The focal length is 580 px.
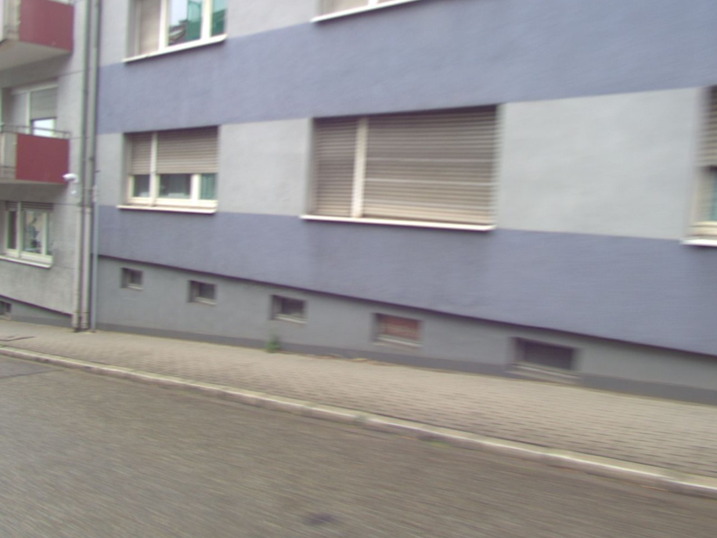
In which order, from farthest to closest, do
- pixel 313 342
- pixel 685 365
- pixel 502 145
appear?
pixel 313 342, pixel 502 145, pixel 685 365

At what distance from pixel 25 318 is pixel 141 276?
15.9 feet

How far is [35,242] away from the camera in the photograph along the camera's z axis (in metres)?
14.4

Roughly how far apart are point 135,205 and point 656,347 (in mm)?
9454

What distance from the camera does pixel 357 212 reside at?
8.09 metres

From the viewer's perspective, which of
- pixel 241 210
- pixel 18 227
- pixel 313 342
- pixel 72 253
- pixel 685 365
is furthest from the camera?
pixel 18 227

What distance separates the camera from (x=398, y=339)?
7802 millimetres

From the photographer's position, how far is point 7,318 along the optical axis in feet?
48.3

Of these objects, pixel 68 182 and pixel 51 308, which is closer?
pixel 68 182

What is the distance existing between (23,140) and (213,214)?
17.4 ft

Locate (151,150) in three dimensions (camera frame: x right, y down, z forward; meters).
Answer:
(-3.96, -2.21, 10.95)

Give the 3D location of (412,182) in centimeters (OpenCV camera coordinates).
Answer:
(70, -111, 758)

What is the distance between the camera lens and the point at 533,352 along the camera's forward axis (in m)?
6.99

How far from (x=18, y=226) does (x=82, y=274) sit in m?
3.69

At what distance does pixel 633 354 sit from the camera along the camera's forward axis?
5953 millimetres

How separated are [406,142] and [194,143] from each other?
4440mm

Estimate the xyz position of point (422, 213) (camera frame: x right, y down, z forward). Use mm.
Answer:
(821, -694, 7474)

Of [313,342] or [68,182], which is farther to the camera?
[68,182]

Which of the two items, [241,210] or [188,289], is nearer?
[241,210]

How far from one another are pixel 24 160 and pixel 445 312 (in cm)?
971

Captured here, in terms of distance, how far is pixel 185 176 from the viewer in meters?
10.9

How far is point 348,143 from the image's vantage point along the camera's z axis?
26.7 ft

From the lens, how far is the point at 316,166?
8567 mm
